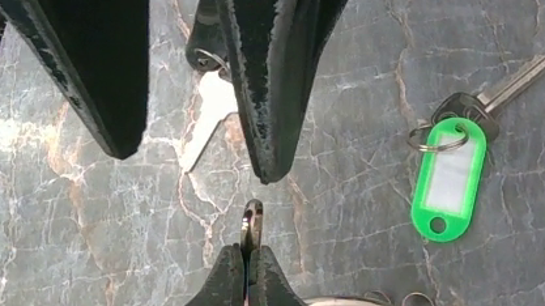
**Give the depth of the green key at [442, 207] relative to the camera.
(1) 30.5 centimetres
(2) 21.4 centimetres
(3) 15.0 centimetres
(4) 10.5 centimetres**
(2)

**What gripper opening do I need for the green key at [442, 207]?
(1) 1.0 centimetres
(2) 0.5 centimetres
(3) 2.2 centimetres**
(3)

